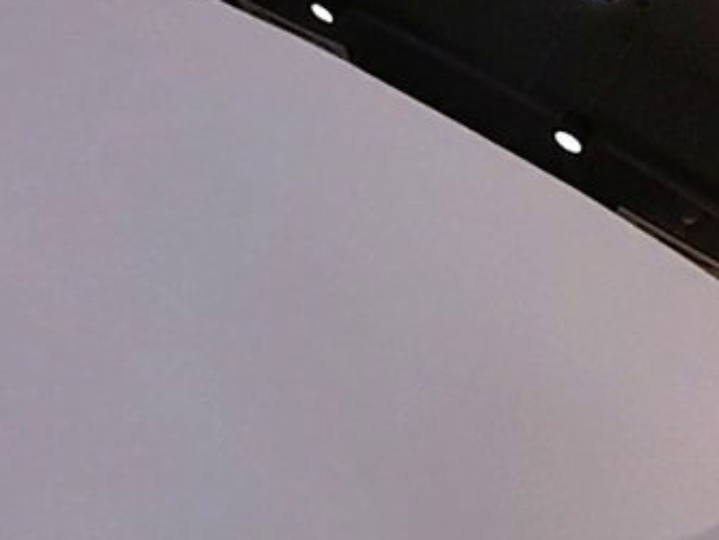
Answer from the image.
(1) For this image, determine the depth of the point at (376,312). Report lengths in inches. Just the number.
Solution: 24.2
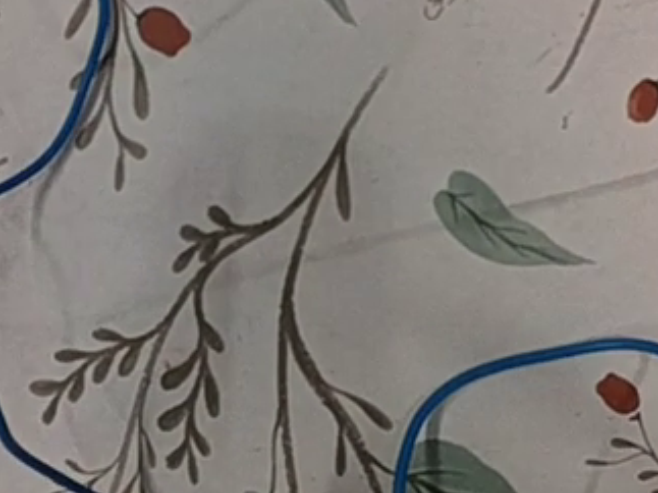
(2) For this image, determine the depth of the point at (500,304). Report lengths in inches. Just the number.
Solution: 4.3
